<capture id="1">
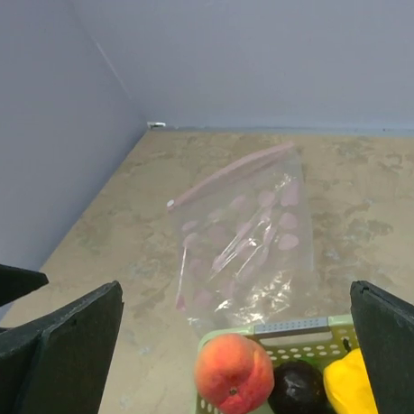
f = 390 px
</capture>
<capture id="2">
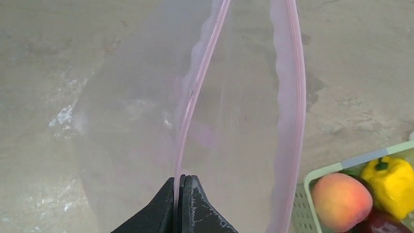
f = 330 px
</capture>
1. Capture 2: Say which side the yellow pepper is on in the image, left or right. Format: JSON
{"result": "right"}
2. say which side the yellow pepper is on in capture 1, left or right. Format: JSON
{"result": "right"}
